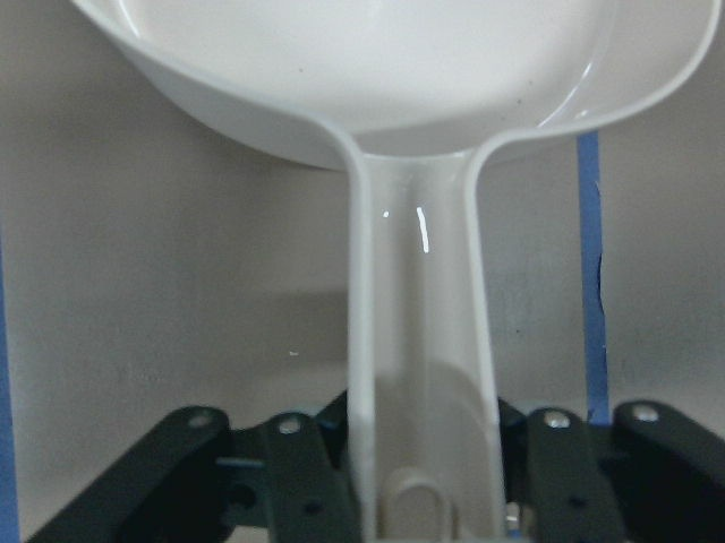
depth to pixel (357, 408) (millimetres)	113
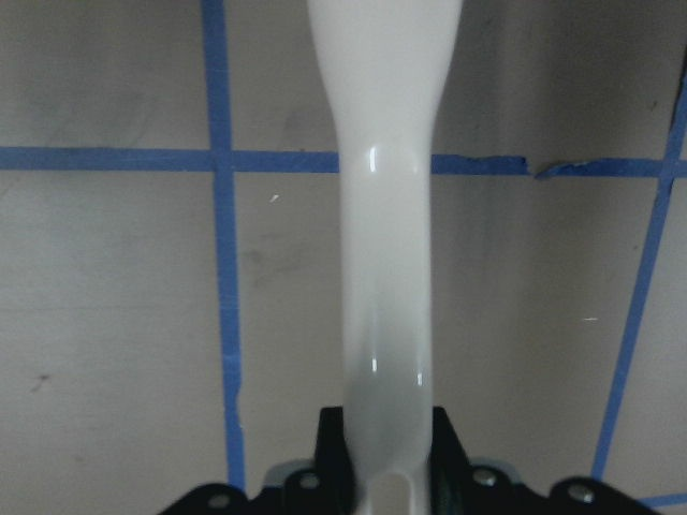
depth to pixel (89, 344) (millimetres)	247
